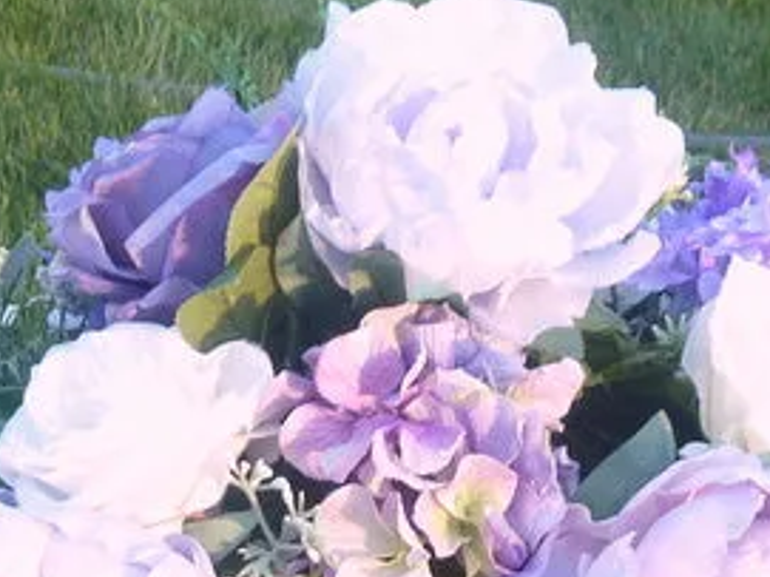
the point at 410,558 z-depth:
101cm
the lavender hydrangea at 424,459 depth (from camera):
100cm
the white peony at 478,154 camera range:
100cm
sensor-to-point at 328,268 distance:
105cm
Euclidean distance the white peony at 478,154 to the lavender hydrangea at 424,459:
10cm
